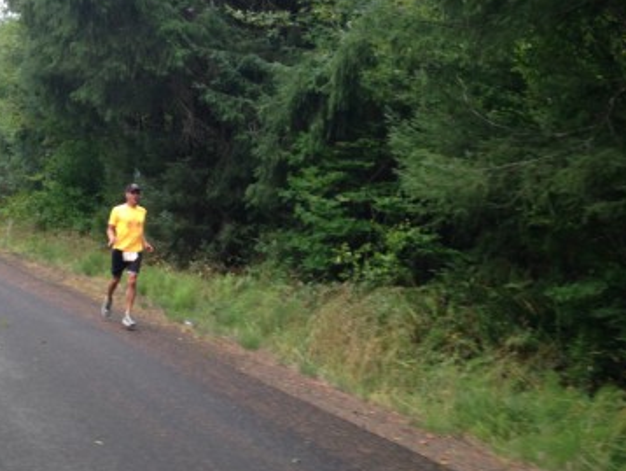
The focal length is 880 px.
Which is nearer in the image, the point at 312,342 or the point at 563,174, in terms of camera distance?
the point at 563,174

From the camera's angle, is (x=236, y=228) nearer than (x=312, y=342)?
No

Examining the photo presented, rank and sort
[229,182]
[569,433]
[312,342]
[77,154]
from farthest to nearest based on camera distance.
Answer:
[77,154], [229,182], [312,342], [569,433]

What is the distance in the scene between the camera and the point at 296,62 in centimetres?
1615

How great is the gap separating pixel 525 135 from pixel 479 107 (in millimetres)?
1168

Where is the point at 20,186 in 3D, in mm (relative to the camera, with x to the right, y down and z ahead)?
(-10557, -1774, 31171)

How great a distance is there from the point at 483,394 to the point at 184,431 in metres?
3.06

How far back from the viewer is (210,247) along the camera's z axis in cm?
1814

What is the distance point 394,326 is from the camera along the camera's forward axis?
10959 mm

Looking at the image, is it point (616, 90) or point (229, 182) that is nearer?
point (616, 90)

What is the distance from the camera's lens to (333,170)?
1458 centimetres

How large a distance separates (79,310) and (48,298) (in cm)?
149

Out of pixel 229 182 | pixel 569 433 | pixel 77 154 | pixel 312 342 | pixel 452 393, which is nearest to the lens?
pixel 569 433

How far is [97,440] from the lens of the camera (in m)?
6.19

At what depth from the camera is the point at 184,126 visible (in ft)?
59.2

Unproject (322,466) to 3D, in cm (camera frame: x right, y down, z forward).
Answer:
(7, 160, 610)

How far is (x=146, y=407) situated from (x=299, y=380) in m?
2.64

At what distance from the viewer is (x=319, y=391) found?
9.11m

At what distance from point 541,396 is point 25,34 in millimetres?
15476

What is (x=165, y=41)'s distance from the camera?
53.2 feet

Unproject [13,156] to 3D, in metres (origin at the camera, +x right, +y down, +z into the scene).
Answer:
(-10.70, -2.82, 30.87)

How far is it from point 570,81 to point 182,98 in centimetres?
1048

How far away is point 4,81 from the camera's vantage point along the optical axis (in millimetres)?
27732
